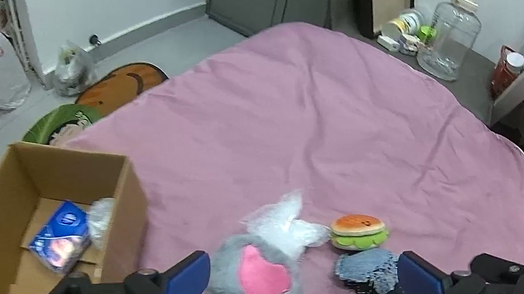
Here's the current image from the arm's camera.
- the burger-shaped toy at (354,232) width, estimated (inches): 1.5
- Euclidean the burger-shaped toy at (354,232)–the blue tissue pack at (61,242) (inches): 11.3
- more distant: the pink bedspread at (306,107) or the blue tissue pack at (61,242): pink bedspread
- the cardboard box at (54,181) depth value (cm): 26.3
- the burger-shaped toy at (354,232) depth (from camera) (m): 0.304
